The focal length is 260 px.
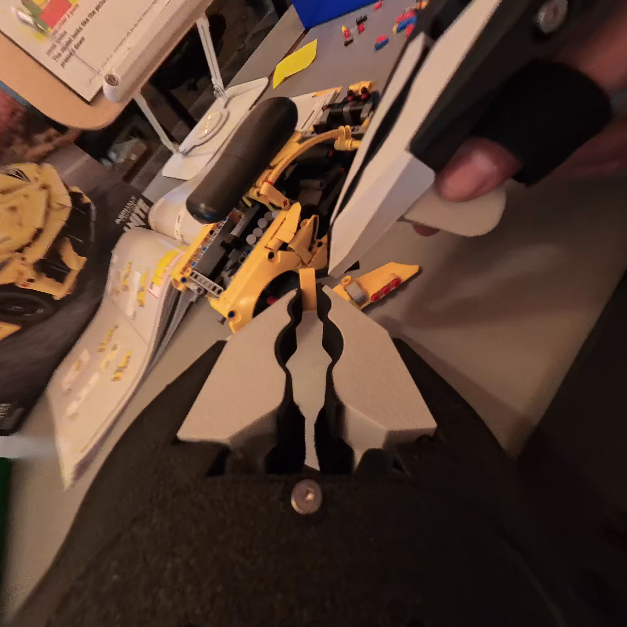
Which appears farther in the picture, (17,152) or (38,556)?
(17,152)

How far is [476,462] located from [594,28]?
110 mm

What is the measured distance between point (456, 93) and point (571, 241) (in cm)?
11.8

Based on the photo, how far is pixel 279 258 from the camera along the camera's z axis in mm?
181

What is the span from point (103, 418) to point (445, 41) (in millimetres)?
371

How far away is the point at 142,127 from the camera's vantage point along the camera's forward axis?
3330mm

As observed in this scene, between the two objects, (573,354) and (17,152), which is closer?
(573,354)

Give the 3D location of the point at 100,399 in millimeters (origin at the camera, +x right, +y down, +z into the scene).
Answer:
(-232, 94, 287)

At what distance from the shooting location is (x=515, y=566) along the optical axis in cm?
4.2

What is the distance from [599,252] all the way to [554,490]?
0.114 m

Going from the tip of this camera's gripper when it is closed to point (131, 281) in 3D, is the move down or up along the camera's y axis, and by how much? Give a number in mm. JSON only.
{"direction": "up", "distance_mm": 23}

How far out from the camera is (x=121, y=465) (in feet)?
0.190

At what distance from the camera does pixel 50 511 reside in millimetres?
255

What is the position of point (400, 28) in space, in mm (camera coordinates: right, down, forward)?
(100, -329, 304)

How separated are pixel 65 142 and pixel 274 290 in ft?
1.200

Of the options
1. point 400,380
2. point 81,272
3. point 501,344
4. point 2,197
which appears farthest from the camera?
point 81,272

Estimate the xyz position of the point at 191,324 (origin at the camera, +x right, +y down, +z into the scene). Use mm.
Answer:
(-124, 11, 268)

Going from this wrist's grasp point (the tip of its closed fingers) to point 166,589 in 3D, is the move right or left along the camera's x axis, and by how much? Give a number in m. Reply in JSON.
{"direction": "left", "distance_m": 0.022}

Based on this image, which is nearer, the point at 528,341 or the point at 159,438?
the point at 159,438

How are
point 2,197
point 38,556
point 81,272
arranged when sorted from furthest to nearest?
point 81,272
point 2,197
point 38,556

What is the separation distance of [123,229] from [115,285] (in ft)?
0.333

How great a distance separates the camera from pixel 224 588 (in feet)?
0.129

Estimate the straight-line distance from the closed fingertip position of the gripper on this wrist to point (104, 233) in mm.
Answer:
394

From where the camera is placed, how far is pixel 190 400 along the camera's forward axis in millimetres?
73

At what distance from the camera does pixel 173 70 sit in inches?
72.49

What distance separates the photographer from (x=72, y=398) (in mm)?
319

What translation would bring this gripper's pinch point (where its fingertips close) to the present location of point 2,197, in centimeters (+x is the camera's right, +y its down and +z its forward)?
(-36.3, -12.1, 15.4)
